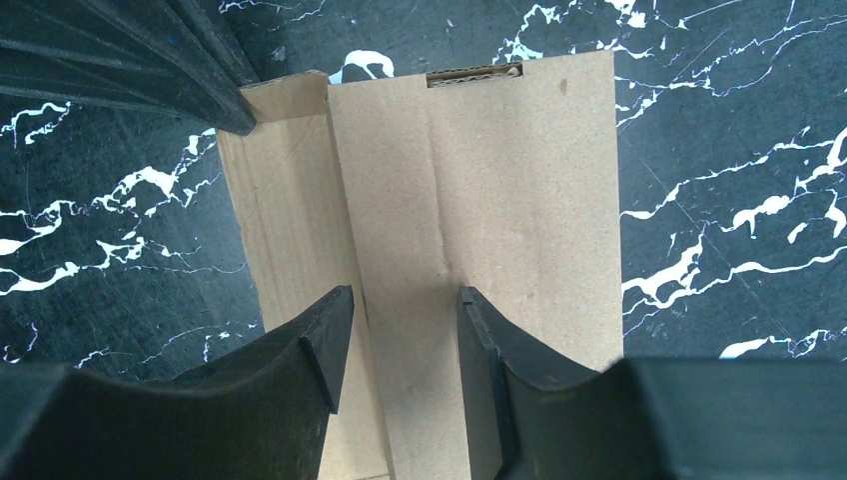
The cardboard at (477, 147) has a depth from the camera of 137 mm.
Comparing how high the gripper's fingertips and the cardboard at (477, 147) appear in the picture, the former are lower.
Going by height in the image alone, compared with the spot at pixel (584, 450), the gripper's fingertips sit higher.
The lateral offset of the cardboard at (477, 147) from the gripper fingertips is 25 mm right.
